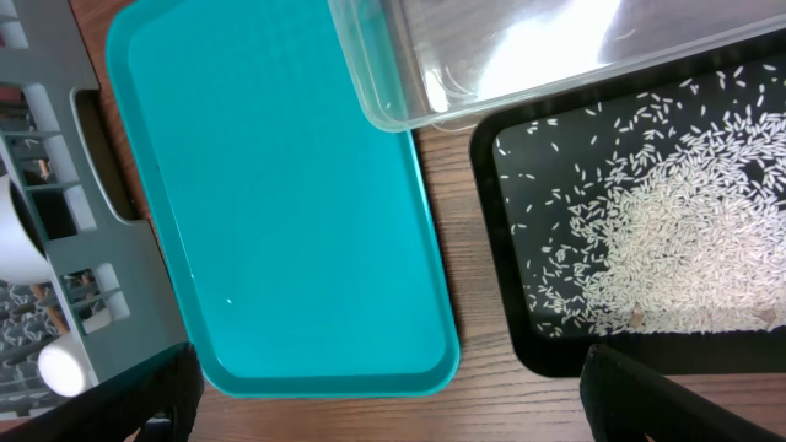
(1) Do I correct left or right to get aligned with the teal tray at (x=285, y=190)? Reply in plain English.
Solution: Relative to the gripper, the teal tray at (x=285, y=190) is on the left.
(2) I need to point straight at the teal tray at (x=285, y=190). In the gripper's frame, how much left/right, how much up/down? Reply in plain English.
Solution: The alignment correction needed for the teal tray at (x=285, y=190) in the tool frame is 9.9 cm left and 5.9 cm down.
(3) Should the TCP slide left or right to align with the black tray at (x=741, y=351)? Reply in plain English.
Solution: Relative to the end effector, the black tray at (x=741, y=351) falls on the right.
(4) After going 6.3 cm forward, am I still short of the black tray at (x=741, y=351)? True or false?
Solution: true
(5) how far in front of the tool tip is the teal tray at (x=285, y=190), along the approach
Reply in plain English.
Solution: The approach-axis offset between the TCP and the teal tray at (x=285, y=190) is 27.7 cm.
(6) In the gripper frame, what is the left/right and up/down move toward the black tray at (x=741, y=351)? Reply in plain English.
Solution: In the gripper frame, pointing the fingers straight at the black tray at (x=741, y=351) calls for a shift of 22.6 cm right and 11.2 cm down.
